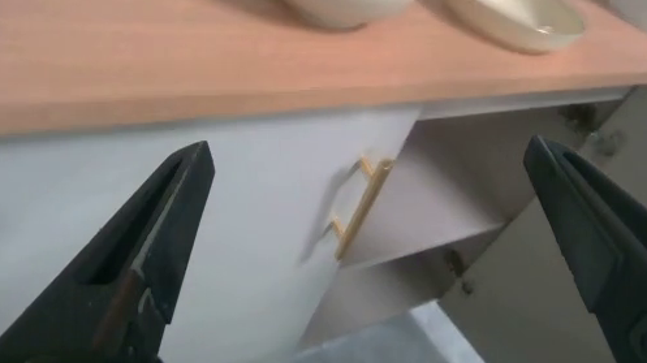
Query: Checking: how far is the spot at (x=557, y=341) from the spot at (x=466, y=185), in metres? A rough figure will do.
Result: 0.31m
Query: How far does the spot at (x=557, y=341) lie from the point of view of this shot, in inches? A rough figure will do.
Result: 28in
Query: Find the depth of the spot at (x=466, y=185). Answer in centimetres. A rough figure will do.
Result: 79cm
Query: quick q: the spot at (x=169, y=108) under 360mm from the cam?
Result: Yes
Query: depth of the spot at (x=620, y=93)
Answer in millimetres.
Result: 508mm
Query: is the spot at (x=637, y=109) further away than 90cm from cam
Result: No
